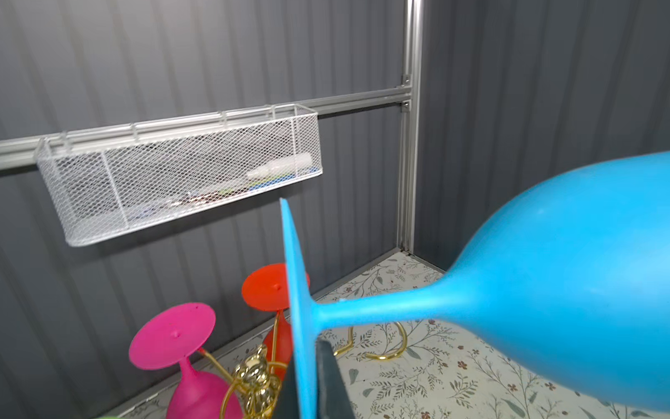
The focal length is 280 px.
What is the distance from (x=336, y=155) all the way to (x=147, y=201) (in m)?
0.44

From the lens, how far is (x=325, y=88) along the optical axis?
2.063ft

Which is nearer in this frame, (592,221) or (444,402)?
(592,221)

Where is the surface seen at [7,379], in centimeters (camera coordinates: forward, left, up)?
(40.8, 51.7, -25.0)

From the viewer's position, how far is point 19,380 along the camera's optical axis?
418 millimetres

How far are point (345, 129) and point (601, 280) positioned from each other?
651 millimetres

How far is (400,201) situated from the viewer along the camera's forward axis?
0.92 metres

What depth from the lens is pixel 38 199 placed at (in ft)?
1.22

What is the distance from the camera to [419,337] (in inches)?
24.76

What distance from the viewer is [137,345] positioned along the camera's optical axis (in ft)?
0.81

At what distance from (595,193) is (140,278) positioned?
0.61 metres

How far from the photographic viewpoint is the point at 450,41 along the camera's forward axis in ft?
2.23

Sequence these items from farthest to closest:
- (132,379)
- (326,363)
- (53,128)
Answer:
(132,379) → (53,128) → (326,363)

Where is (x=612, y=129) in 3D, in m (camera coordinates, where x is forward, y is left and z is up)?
(0.523, -0.474, 0.130)

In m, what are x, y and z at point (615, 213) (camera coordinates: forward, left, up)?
(0.093, -0.084, -0.001)

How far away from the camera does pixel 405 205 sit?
913 mm

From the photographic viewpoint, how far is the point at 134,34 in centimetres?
38.8

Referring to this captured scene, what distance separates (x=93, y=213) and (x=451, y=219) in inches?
31.31

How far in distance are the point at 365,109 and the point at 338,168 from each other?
6.24 inches

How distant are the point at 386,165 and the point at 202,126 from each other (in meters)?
0.53

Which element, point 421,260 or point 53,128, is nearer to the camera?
point 53,128

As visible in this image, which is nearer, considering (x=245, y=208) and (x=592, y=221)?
(x=592, y=221)

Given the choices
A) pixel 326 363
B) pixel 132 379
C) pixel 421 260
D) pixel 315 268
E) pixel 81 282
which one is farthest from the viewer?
pixel 421 260
